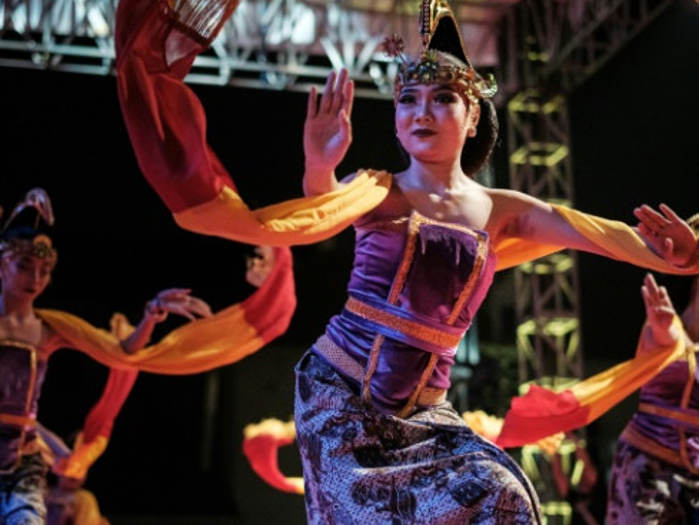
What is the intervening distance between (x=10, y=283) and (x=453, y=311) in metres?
2.75

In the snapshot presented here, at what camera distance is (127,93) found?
278 centimetres

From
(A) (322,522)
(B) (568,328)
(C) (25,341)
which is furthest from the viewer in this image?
(B) (568,328)

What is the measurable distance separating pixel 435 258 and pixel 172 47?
0.81 metres

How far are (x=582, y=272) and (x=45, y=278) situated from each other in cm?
465

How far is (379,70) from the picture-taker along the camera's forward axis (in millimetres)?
8531

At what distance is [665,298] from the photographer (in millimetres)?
4460

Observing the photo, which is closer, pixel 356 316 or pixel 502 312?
pixel 356 316

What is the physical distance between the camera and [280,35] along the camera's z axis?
845 centimetres

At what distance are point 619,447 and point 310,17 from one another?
4491 mm

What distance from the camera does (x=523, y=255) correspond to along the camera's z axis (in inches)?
131

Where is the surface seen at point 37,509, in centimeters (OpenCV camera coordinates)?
(-122, 97, 488)

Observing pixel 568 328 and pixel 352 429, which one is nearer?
pixel 352 429

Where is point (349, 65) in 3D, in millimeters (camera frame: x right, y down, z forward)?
(0, -1342, 8576)

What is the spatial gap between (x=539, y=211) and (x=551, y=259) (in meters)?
5.31

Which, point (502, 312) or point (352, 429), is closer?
point (352, 429)

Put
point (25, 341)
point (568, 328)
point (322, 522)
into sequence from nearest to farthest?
1. point (322, 522)
2. point (25, 341)
3. point (568, 328)

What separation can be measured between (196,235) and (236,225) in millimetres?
5784

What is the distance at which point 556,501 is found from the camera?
812 cm

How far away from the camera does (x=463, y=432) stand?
2.80 metres

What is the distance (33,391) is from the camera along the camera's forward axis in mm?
5094

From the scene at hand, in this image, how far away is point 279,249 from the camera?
15.6ft

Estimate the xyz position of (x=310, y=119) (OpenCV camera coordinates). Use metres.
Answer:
(-0.09, -0.32, 2.86)
